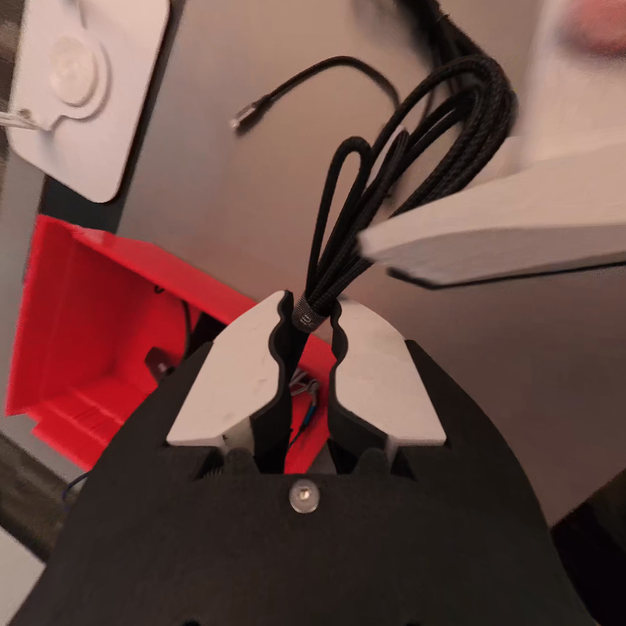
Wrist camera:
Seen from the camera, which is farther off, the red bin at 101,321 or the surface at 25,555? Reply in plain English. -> Between the red bin at 101,321 and the surface at 25,555, the greater distance from the camera belongs to the surface at 25,555.
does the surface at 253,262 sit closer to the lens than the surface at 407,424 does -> no
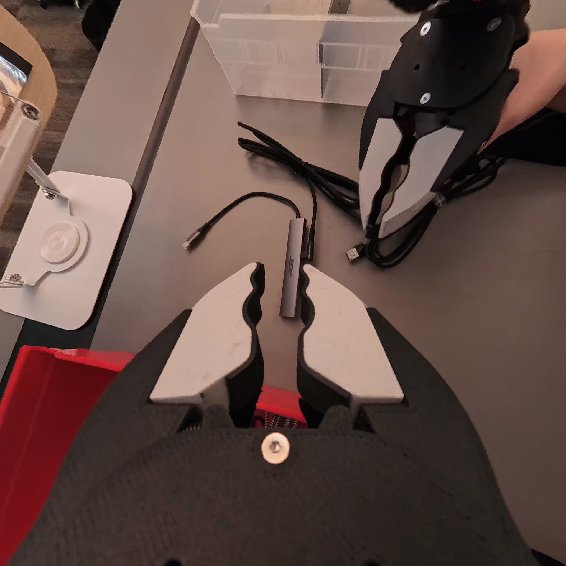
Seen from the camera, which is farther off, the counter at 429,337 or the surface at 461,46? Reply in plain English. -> Between the counter at 429,337 and the surface at 461,46, the greater distance from the camera belongs to the counter at 429,337.
